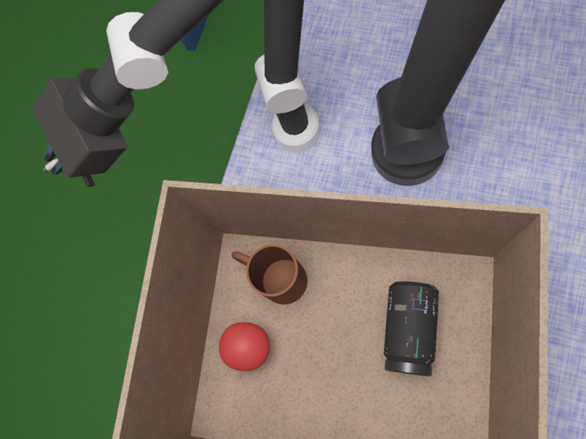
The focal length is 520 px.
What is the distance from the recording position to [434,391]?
0.68 m

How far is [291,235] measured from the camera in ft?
2.42

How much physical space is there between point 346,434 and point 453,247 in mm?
282

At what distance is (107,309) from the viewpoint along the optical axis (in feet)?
5.19

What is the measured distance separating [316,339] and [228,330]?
12.4 cm

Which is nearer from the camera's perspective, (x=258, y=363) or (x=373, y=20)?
(x=258, y=363)

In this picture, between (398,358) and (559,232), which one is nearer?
(398,358)

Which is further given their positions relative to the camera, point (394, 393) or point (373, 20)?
point (373, 20)

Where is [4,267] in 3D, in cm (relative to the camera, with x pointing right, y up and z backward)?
(-92.7, -15.4, -167.5)

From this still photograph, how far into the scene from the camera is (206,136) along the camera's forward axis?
66.37 inches

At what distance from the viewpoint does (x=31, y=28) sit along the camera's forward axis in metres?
1.92

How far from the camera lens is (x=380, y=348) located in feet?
2.31

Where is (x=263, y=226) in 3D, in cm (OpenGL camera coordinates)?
(-4.0, -0.9, -70.8)

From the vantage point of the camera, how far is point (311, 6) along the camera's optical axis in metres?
0.87

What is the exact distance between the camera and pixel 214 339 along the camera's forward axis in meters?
0.74

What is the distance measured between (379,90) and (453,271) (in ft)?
0.87

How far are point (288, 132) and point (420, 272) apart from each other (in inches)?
10.87

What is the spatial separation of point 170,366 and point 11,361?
1221 millimetres

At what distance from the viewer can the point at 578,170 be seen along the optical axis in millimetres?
730

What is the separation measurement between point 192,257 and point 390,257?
27.4cm

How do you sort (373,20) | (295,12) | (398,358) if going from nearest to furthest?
1. (295,12)
2. (398,358)
3. (373,20)

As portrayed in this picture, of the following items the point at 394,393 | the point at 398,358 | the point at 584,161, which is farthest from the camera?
the point at 584,161

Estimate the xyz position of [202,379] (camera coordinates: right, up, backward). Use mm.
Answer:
(-127, -224, -732)
